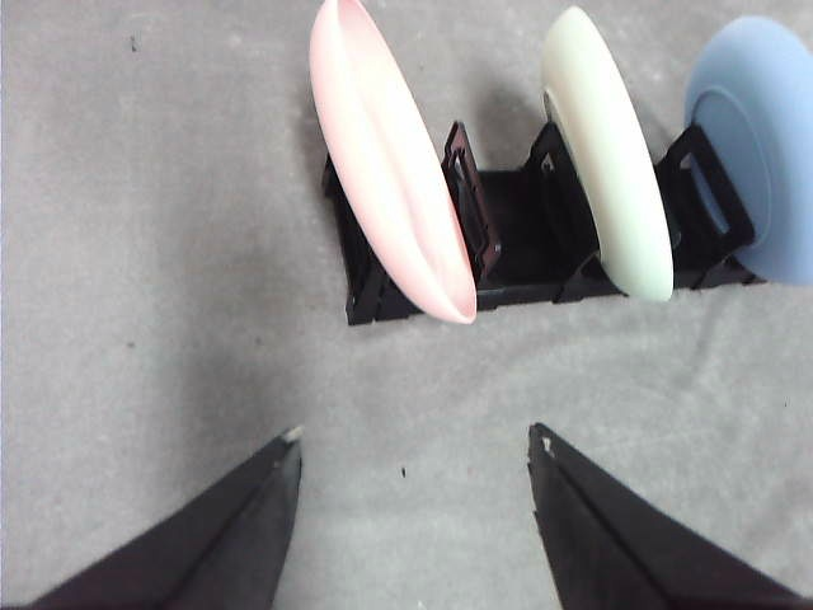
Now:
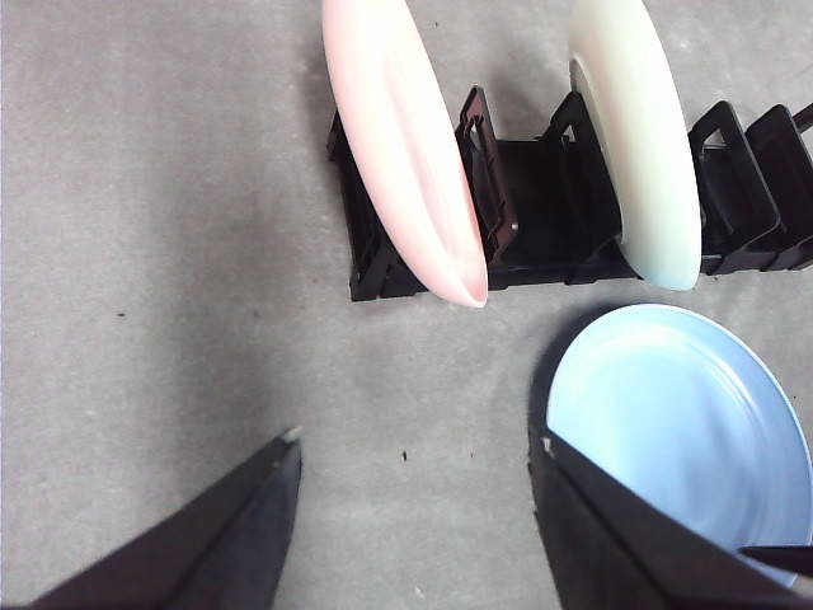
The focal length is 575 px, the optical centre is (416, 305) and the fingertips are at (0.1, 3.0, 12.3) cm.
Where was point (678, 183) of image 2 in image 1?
[646, 201]
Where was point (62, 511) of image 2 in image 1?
[76, 532]
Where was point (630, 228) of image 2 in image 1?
[607, 244]
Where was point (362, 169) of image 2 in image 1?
[351, 199]
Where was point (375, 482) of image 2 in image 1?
[375, 498]
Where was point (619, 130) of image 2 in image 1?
[588, 155]
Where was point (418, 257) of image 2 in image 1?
[408, 278]
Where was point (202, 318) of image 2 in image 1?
[207, 346]
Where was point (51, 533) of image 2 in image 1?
[66, 553]
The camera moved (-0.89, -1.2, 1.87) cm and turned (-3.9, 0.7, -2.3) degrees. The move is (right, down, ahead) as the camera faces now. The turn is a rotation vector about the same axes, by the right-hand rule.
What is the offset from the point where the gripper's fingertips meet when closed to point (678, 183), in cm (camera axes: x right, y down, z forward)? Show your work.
Match in image 1: (646, 201)
Lens distortion: small
With the camera's turn undone = (646, 201) rotated by (3.9, -0.7, 2.3) degrees = (646, 170)
Parallax in x = 646 - 678 = -32 px
Pixels from centre = 646 - 416 = 230 px
Depth = (focal length × move right - pixels from centre × move ahead) / parallax = (575 × (-0.89) - 230 × 1.87) / (-32) = (-511.75 - 430.1) / (-32) = -941.85 / (-32) = 29.4 cm
Right of the camera = (x - centre x) × depth / focal length = (678 - 416) × 29.4 / 575 = 13.4 cm
Down from the camera = (y - centre y) × depth / focal length = (183 - 305) × 29.4 / 575 = -6.2 cm
From the fingertips = (right, down, depth) - fingertips = (13.4, -6.2, 29.4) - (0.1, 3.0, 12.3) = (13.3, -9.2, 17.1) cm
Between the fingers? no
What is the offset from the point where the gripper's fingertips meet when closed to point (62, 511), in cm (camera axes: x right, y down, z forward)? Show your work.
Match in image 1: (76, 532)
Lens distortion: small
With the camera's turn undone = (76, 532) rotated by (3.9, -0.7, 2.3) degrees = (67, 476)
Parallax in y = 476 - 511 = -35 px
Pixels from centre = 476 - 305 = 171 px
Depth = (focal length × move down - pixels from centre × move ahead) / parallax = (575 × (-1.2) - 171 × 1.87) / (-35) = (-690 - 319.77) / (-35) = -1009.77 / (-35) = 28.9 cm
Right of the camera ≈ -17.6 cm
Down from the camera ≈ 10.3 cm
From the fingertips = (right, down, depth) - fingertips = (-17.6, 10.3, 28.9) - (0.1, 3.0, 12.3) = (-17.7, 7.3, 16.6) cm
Between the fingers? no
